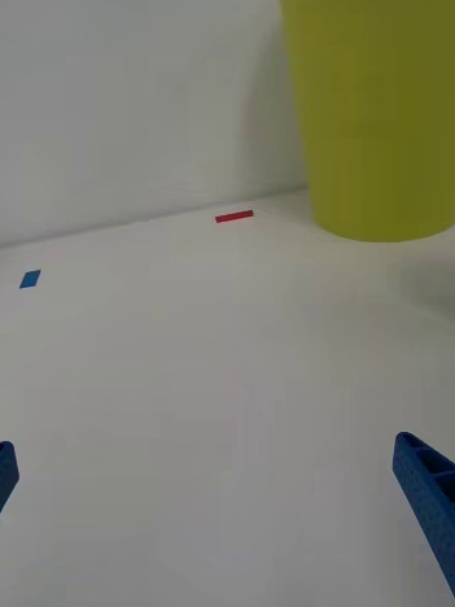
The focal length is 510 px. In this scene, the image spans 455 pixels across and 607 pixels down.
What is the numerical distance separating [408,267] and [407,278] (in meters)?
0.02

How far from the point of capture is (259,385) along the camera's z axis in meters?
0.36

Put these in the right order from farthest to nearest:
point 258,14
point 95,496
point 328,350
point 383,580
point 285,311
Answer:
1. point 258,14
2. point 285,311
3. point 328,350
4. point 95,496
5. point 383,580

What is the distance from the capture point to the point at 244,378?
37.0cm

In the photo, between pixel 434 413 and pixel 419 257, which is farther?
pixel 419 257

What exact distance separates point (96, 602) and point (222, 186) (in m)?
0.49

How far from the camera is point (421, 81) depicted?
1.345ft

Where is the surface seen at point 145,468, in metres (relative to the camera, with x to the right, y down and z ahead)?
(-0.050, 0.101, 0.309)

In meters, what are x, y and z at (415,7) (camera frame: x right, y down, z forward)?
(0.136, -0.215, 0.372)

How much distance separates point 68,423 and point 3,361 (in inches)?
4.76

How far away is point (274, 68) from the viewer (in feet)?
1.86

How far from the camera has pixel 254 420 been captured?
0.33 m

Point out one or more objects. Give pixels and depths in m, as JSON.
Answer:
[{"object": "light green bin", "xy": [393, 97], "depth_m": 0.420}]

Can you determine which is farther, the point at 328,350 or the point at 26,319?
the point at 26,319

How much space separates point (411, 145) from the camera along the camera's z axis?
446 mm

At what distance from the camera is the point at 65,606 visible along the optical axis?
0.787 feet

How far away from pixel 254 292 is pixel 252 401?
0.462 ft

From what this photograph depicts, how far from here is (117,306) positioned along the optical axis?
0.48 metres
